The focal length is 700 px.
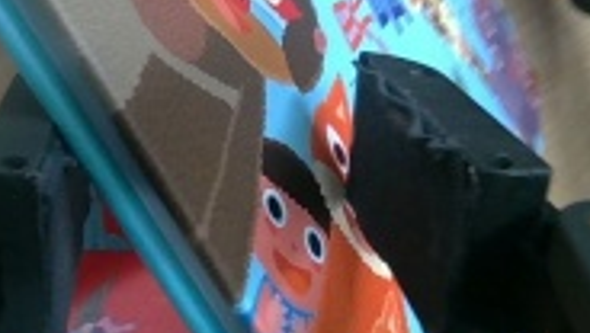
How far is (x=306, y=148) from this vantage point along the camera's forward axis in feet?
0.394

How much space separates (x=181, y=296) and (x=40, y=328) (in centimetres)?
2.7

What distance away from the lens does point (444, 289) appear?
0.087 m

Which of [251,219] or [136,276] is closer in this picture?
[251,219]

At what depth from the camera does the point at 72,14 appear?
7.6 centimetres

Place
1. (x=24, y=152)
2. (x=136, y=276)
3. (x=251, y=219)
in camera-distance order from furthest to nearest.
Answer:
(x=136, y=276) → (x=251, y=219) → (x=24, y=152)

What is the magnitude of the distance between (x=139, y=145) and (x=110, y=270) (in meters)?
0.122

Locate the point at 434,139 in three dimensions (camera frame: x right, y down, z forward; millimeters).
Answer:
(16, -3, 88)

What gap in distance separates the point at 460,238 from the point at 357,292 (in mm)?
47

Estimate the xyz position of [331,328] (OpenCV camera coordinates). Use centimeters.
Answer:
(0.5, 2.7, 12.3)

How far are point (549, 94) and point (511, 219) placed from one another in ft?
1.052

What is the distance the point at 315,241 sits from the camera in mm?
110

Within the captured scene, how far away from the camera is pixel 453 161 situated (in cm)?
8.3

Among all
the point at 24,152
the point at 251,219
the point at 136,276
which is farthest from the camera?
the point at 136,276

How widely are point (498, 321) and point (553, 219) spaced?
0.050 ft

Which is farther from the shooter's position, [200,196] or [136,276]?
[136,276]

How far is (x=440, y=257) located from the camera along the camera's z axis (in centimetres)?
8.7

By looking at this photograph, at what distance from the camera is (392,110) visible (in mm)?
98

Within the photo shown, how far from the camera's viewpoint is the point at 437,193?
3.43 inches

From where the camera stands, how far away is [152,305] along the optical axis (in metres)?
0.202

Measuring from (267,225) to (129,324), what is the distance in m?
0.113

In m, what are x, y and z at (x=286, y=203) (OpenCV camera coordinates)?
(-0.002, 0.005, 0.105)

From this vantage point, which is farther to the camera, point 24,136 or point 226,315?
point 226,315
